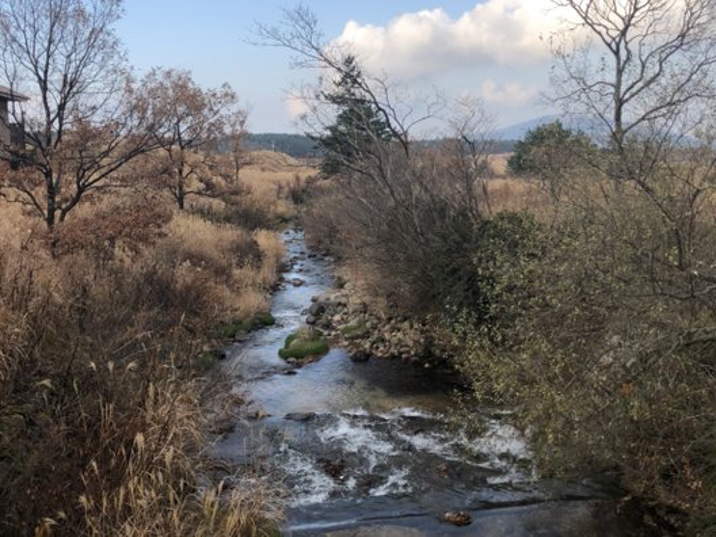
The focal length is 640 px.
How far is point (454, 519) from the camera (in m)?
6.723
